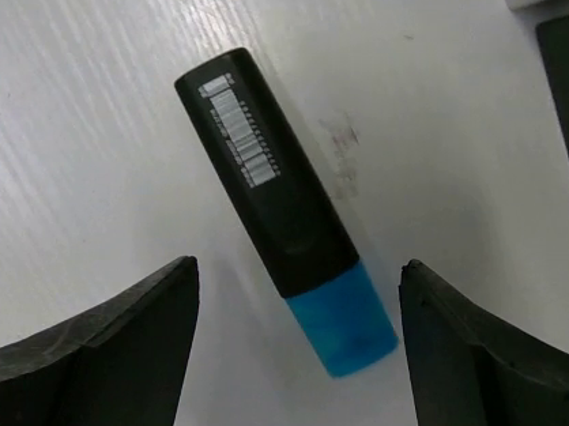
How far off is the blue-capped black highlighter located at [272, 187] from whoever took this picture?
~15.7 centimetres
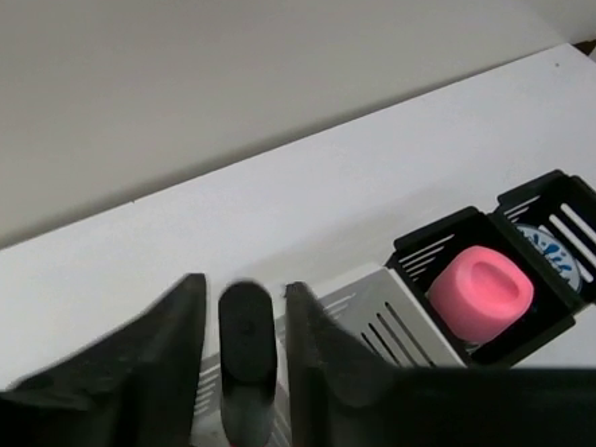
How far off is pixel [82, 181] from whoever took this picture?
~35.6 centimetres
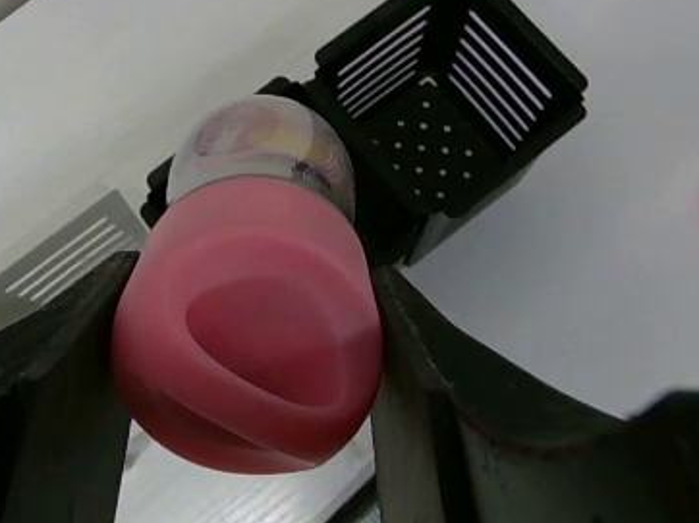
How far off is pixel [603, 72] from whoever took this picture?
~40.8 centimetres
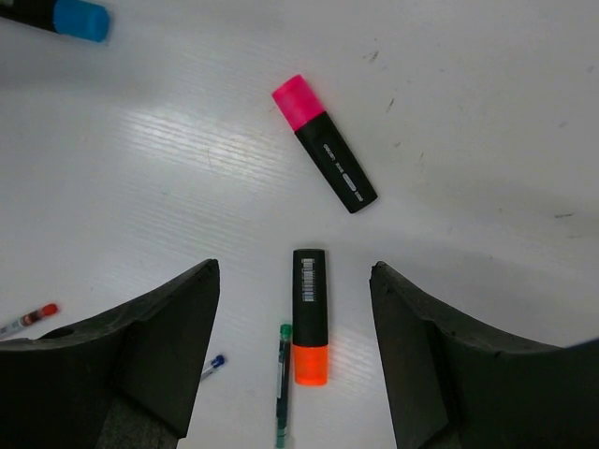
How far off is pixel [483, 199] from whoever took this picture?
~26.7 centimetres
